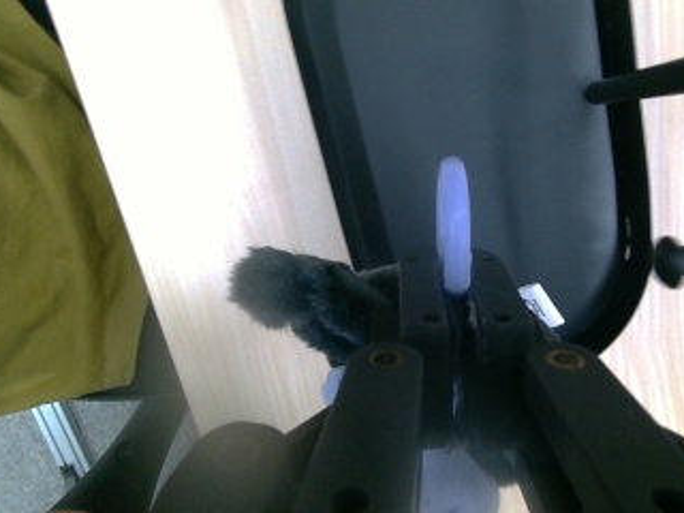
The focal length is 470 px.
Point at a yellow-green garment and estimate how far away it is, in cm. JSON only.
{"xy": [48, 287], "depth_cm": 34.3}
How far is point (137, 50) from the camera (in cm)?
25.5
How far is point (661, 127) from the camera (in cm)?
24.5
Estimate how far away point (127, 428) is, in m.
0.542
